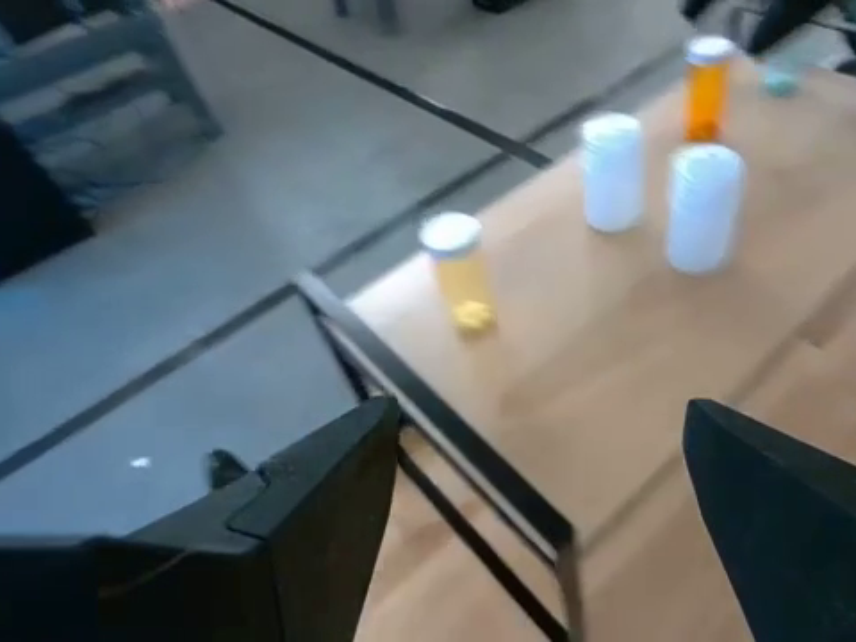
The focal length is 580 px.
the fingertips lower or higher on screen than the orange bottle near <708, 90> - Lower.
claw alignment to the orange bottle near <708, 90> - 12.3 cm right, 7.2 cm up.
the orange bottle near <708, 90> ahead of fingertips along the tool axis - 30.5 cm.
